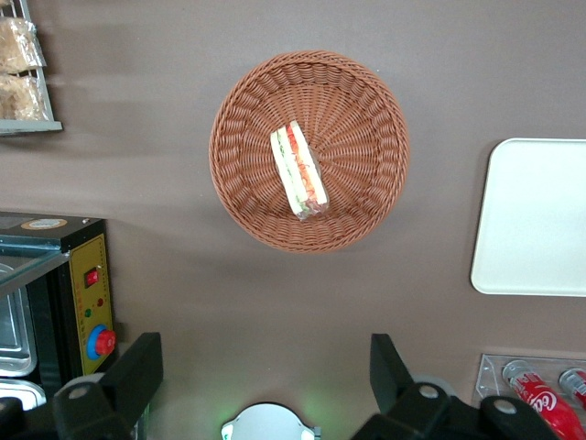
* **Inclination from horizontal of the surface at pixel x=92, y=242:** 89 degrees
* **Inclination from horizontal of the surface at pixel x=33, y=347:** 20 degrees
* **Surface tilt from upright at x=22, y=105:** 75 degrees
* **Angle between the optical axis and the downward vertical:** 15 degrees
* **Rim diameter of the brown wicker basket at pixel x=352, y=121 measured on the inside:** 275 millimetres
